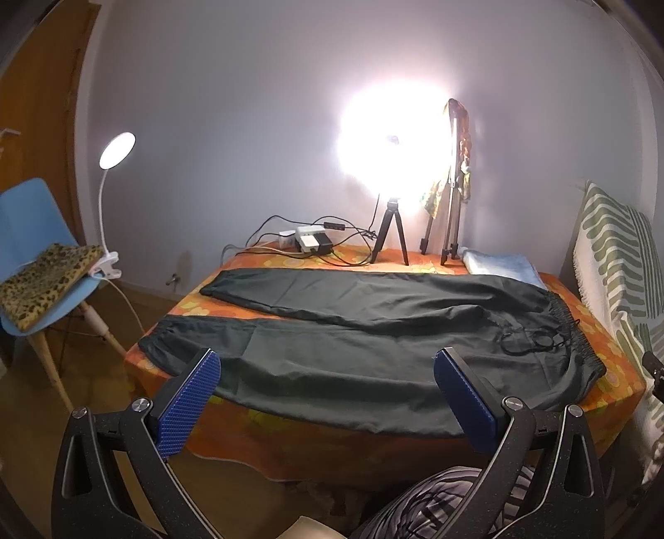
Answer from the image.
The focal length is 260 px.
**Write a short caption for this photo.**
A pair of dark trousers lies spread out on a cloth-covered table in front of a bright light.

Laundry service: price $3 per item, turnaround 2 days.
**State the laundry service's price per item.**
$3 per item

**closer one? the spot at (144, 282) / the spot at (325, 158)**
the spot at (325, 158)

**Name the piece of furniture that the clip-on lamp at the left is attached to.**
The blue chair

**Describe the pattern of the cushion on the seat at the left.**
It has a leopard-like print of dark spots on a tan background.

